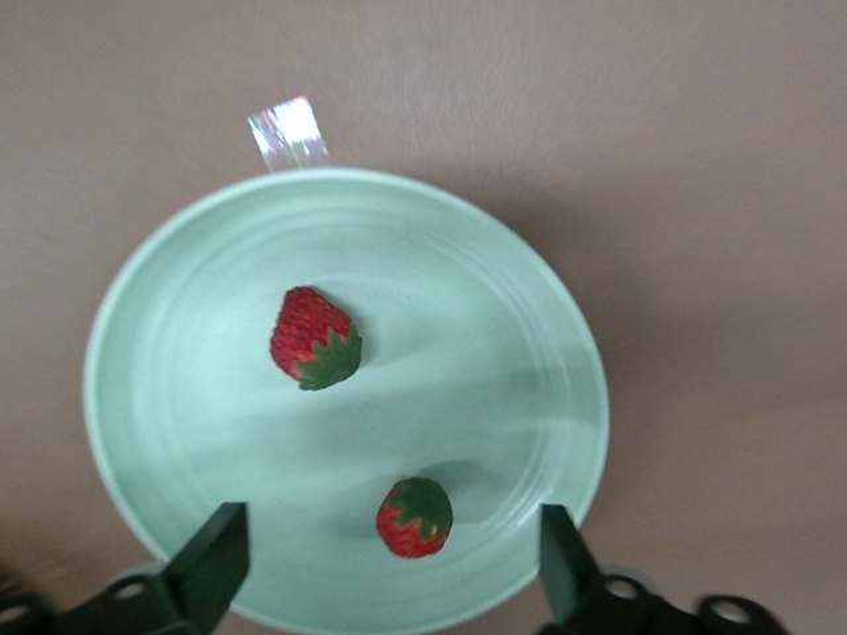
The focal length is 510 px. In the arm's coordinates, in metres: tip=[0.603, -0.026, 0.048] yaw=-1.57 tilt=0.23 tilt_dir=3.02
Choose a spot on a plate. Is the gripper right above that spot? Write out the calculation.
Plate: pixel (172, 357)
Going straight down, the gripper lands at: (406, 430)
Error right in the picture ~ -0.093 m
Error up in the picture ~ 0.035 m
Picture right, in the arm's axes = (cos(yaw), sin(yaw)) = (cos(-1.57), sin(-1.57)) = (0.001, -1.000)
Picture up, in the arm's axes = (-sin(yaw), cos(yaw)) = (1.000, 0.001)
Move = error right * picture right + error up * picture up = -0.093 * (0.001, -1.000) + 0.035 * (1.000, 0.001) = (0.035, 0.093) m
Target = tip + move = (0.603, -0.026) + (0.035, 0.093) = (0.638, 0.067) m
Length of the move = sqrt(0.035**2 + 0.093**2) = 0.099 m
Lined up (within 0.02 m)? 0.099 >= 0.02, so no
